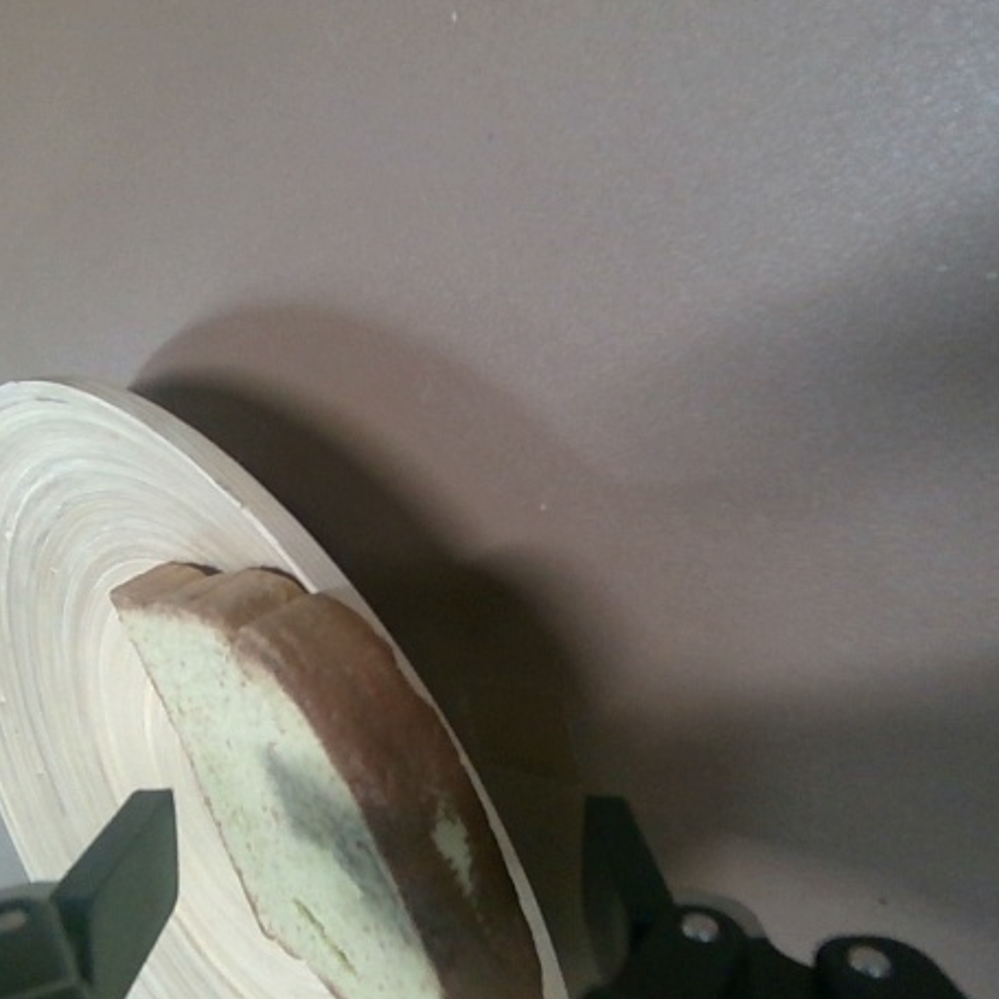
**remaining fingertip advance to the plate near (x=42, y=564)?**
13.6 cm or so.

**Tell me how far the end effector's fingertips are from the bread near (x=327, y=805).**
1.5 cm in a straight line.

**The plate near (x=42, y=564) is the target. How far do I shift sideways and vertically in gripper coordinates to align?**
Go 12.7 cm to the left and 3.0 cm up.

